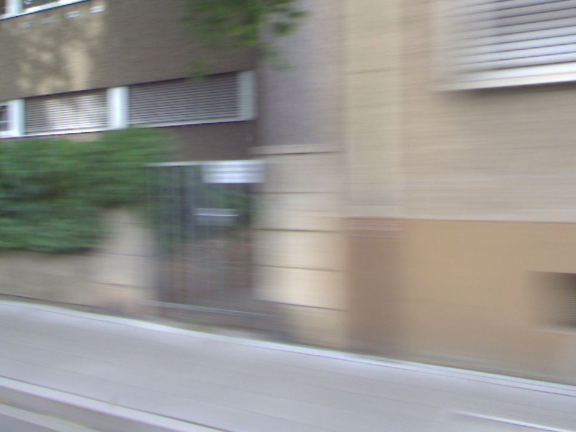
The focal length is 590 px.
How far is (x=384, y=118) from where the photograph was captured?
186 inches

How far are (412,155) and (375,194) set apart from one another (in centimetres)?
39

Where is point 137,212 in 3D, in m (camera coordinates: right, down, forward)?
(-1.51, -0.04, 5.74)

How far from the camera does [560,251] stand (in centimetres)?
431

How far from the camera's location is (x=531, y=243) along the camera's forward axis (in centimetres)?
438

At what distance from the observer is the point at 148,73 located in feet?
51.6

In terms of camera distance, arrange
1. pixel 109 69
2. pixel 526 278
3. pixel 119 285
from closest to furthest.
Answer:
pixel 526 278
pixel 119 285
pixel 109 69

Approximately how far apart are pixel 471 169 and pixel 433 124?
1.38ft

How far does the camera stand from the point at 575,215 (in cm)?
428

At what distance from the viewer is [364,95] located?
476 cm

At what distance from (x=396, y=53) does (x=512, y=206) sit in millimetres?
1369

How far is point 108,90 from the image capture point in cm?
1651

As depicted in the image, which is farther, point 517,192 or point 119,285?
point 119,285

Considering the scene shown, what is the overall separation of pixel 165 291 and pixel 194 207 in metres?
5.15

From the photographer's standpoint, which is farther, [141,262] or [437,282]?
[141,262]

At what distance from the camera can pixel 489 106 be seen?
174 inches

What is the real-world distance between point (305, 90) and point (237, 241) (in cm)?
718

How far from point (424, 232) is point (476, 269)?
1.42 feet

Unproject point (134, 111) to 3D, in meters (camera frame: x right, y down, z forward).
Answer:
(-4.38, -2.86, 16.20)

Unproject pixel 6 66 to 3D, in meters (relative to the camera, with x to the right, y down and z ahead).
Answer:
(-9.25, -4.73, 18.03)

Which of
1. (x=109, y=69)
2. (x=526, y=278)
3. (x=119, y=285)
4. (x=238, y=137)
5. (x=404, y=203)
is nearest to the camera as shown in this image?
(x=526, y=278)

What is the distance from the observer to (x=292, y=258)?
5090 mm
